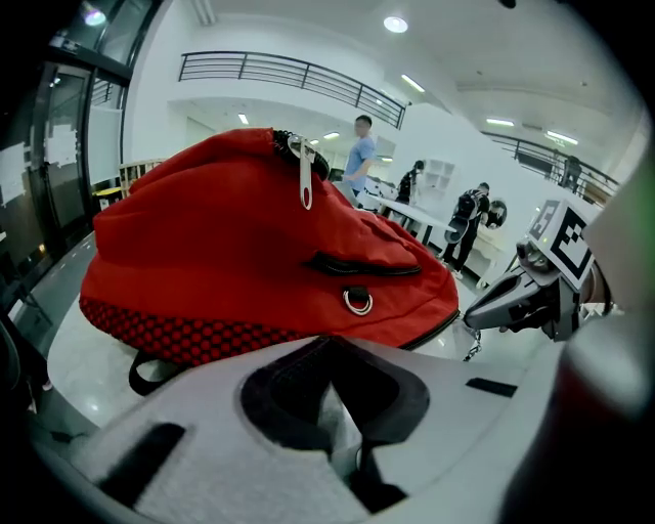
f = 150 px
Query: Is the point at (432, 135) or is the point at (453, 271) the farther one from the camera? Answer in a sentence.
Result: I'd go with the point at (432, 135).
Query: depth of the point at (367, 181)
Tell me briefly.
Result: 345 cm or so.
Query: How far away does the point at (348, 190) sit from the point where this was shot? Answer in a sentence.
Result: That's 175 cm.
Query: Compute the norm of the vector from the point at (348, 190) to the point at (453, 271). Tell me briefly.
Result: Straight line: 225 cm.
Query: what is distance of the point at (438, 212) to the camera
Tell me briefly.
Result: Roughly 285 cm.
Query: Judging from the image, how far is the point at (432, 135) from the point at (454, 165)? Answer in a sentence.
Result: They're about 109 cm apart.
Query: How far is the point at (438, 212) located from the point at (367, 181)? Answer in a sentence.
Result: It's about 178 cm.
